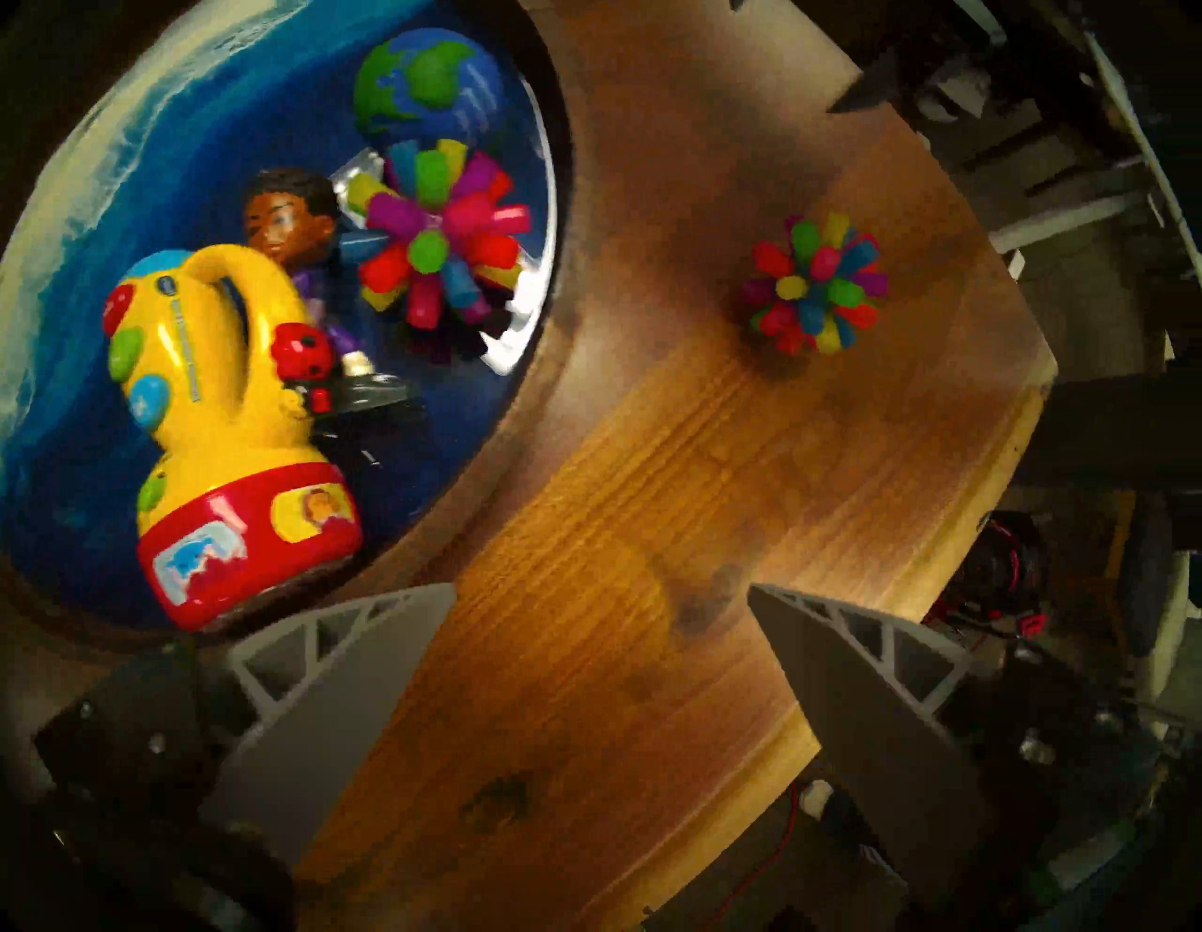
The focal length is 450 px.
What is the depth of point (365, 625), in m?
0.080
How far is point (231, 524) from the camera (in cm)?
12.3
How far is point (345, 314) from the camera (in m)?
0.200
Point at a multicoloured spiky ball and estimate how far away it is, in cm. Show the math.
Location: (815, 292)
Endpoints: (742, 291), (887, 278)
Apparent span = √((887 - 742)² + (291 - 278)²) = 146 px
Physical span ≈ 7.3 cm
Depth = focal length · physical span / apparent span = 450 · 7.3 / 146 = 22.5 cm
